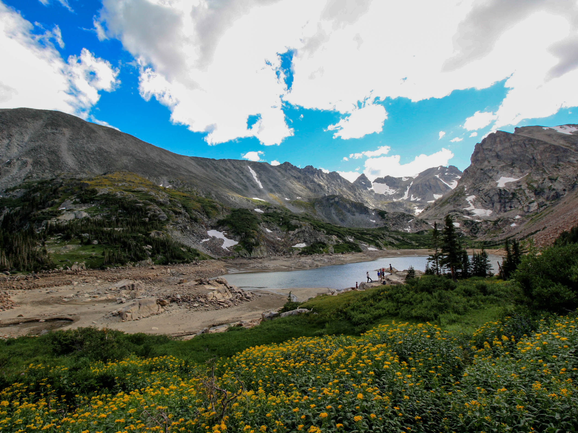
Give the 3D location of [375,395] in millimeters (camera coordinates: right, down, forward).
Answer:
(1846, 3827, 5262)

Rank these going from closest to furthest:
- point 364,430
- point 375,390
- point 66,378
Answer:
1. point 364,430
2. point 375,390
3. point 66,378

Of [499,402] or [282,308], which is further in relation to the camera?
[282,308]

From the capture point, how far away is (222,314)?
34725 millimetres

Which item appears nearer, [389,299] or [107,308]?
[389,299]

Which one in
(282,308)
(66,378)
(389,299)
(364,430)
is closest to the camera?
(364,430)

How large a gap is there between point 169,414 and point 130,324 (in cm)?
2970

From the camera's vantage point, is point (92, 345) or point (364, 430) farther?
point (92, 345)

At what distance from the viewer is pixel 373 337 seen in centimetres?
1093

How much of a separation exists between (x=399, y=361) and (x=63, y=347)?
62.5ft

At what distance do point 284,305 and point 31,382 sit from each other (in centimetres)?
2416

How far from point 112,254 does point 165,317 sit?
5770 centimetres

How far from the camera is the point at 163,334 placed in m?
23.8

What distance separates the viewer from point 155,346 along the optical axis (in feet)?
58.8

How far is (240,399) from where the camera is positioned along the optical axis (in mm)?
6149

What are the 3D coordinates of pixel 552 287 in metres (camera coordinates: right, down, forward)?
(11.29, 3.08, 10.56)

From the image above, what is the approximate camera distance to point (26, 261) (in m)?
57.7

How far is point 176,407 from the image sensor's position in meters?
6.30

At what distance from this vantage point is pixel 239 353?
13375 mm

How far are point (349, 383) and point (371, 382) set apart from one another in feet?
2.95

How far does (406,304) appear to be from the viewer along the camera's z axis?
19.7 metres

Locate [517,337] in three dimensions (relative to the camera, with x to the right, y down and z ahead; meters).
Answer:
(8.37, 4.45, 9.01)

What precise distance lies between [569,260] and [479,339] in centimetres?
650
